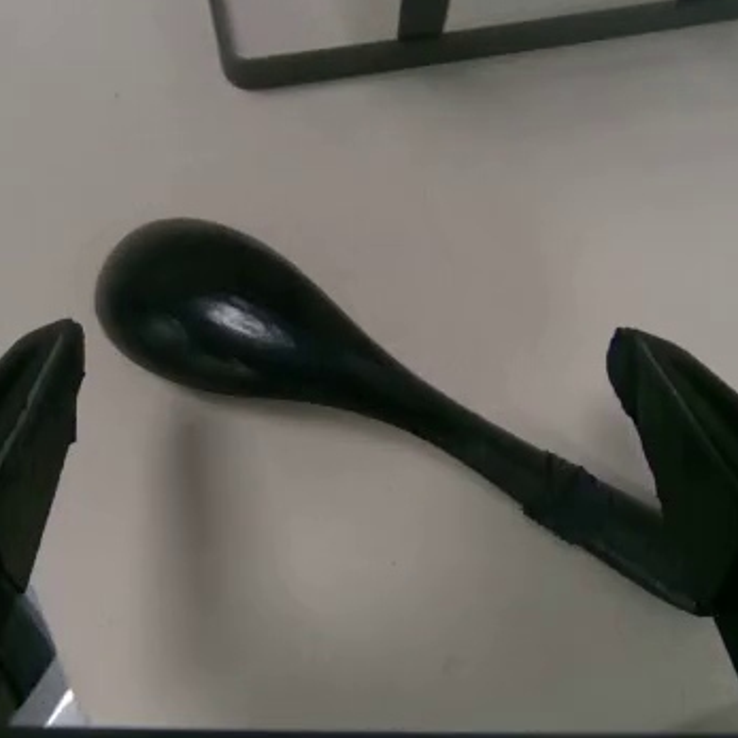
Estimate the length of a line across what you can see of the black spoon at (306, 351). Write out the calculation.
Actual size ≈ 13.8 cm
Opposite edges: (107, 262), (622, 492)
Size in pixels = √((622 − 107)² + (492 − 262)²) = 564 px
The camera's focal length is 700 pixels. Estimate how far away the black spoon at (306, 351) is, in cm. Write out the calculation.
Depth = focal length × actual size ÷ size in pixels = 700 × 13.8 ÷ 564 = 17.1 cm
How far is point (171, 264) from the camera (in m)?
0.17
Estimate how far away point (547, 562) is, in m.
0.18
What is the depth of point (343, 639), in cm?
17.2
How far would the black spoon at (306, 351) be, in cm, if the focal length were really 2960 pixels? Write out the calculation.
Depth = focal length × actual size ÷ size in pixels = 2960 × 13.8 ÷ 564 = 72.4 cm
